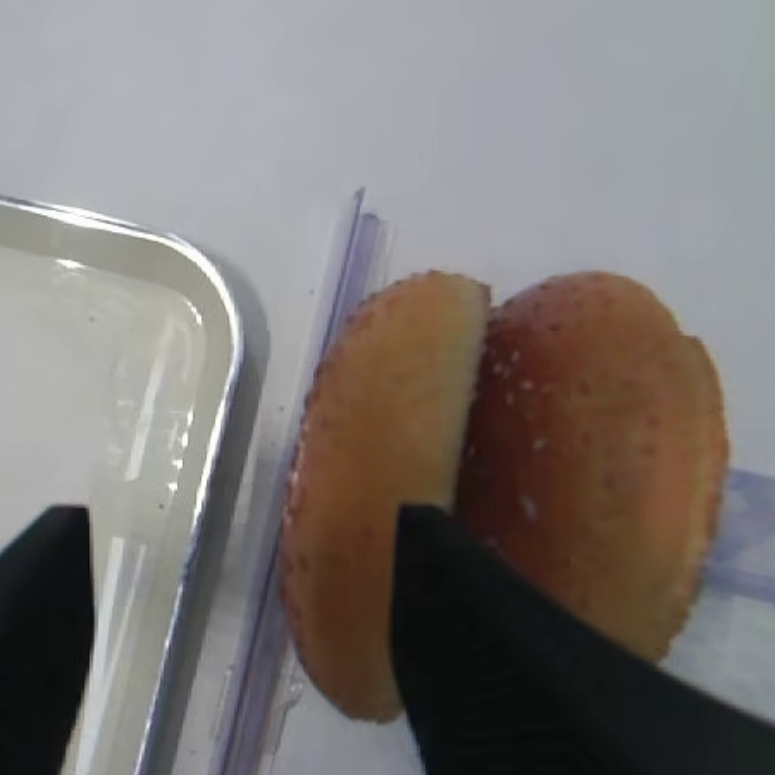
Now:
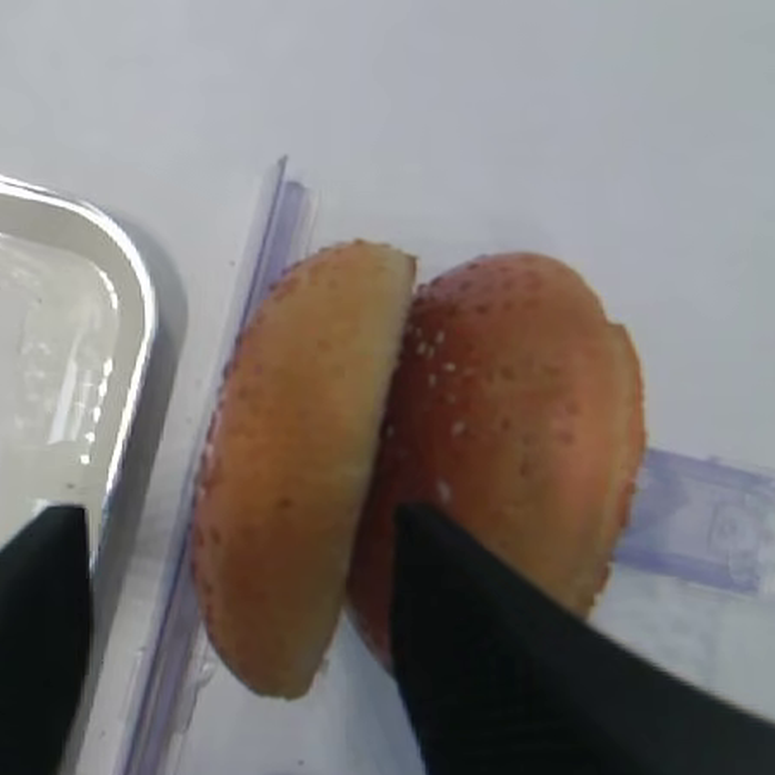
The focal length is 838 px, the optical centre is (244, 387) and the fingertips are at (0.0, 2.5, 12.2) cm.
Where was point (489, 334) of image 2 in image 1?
[564, 351]
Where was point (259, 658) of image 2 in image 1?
[349, 682]
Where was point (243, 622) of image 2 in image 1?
[332, 646]
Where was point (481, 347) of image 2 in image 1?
[557, 363]
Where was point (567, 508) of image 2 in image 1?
[654, 519]
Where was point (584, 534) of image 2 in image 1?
[673, 545]
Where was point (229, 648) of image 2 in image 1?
[320, 671]
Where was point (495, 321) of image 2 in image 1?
[569, 338]
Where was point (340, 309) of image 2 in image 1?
[416, 341]
